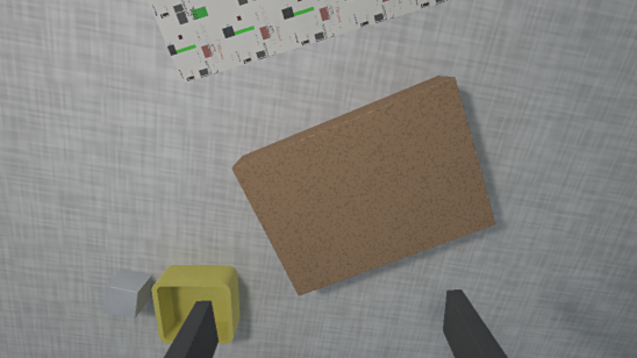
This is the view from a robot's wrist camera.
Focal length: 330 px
1. The box at (369, 186) to the tray at (184, 299), how far?
0.292 metres.
2. Please report the distance between the lens and the box at (369, 186).
0.339 metres.
3. Find the real distance, not the image one, between the spot at (627, 30) and the spot at (255, 264).
0.499 metres.
4. please estimate depth for the spot at (520, 35)
0.335 metres.
5. Judging from the image, how far is the spot at (520, 35) from the spot at (245, 220)?
0.372 metres.
6. Which of these two is further from the camera: the spot at (377, 51), the tray at (184, 299)?
The tray at (184, 299).
7. In this picture, how far from the camera is the spot at (627, 30)?
0.332 metres.
